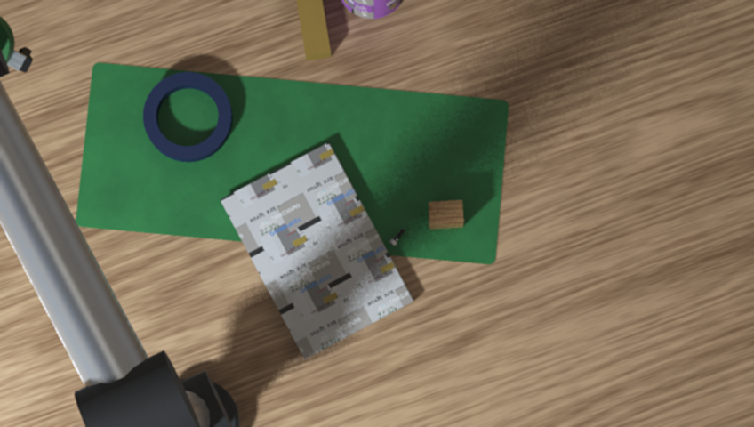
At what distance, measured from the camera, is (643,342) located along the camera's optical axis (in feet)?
8.832

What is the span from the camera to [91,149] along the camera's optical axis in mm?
2719

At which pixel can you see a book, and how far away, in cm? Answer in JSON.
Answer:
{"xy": [316, 250], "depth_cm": 268.8}

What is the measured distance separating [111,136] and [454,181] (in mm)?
426

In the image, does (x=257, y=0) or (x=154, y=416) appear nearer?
(x=154, y=416)

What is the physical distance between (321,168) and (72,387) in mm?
403

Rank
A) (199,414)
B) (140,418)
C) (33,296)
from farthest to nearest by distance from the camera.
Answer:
1. (33,296)
2. (199,414)
3. (140,418)

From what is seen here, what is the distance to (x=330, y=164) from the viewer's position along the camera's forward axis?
8.861ft

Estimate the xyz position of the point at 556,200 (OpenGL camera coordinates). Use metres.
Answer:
(0.220, 0.016, -2.713)

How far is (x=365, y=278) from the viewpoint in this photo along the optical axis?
268.4 cm

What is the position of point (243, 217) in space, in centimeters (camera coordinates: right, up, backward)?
(-16.3, -0.5, -269.3)

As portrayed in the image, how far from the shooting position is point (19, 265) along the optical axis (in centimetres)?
270.3

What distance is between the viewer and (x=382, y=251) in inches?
105.83

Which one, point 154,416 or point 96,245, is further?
point 96,245

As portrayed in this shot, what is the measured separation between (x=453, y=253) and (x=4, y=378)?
56.7 cm

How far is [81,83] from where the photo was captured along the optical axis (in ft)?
8.958

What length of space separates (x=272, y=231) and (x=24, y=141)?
0.666 metres

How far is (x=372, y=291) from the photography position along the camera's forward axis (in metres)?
2.682
